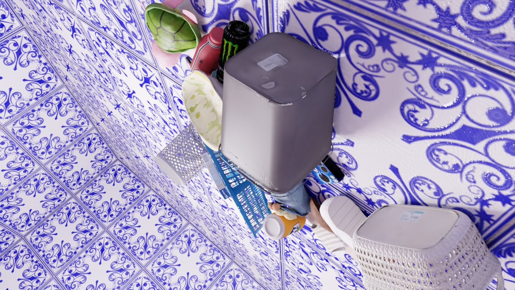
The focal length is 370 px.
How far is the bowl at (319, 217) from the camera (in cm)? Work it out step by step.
Edges: (312, 198), (328, 231)
True size across the line of sight ≈ 10.2 cm
Apparent size = sqrt((328 - 312)^2 + (231 - 198)^2) = 37 px
Distance from the camera = focal length * true size / apparent size = 370 * 10.2 / 37 = 102.0 cm
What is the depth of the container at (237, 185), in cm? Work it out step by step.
Edges: (205, 145), (261, 228)
True size across the line of sight ≈ 29.8 cm
Apparent size = sqrt((261 - 205)^2 + (228 - 145)^2) = 100 px
Distance from the camera = focal length * true size / apparent size = 370 * 29.8 / 100 = 110.3 cm
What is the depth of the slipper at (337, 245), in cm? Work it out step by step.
Edges: (306, 222), (361, 270)
True size across the line of sight ≈ 21.5 cm
Apparent size = sqrt((361 - 306)^2 + (270 - 222)^2) = 73 px
Distance from the camera = focal length * true size / apparent size = 370 * 21.5 / 73 = 109.0 cm
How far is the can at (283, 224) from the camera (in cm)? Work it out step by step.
Edges: (266, 234), (305, 217)
True size across the line of sight ≈ 13.0 cm
Apparent size = sqrt((305 - 266)^2 + (234 - 217)^2) = 43 px
Distance from the camera = focal length * true size / apparent size = 370 * 13.0 / 43 = 111.9 cm
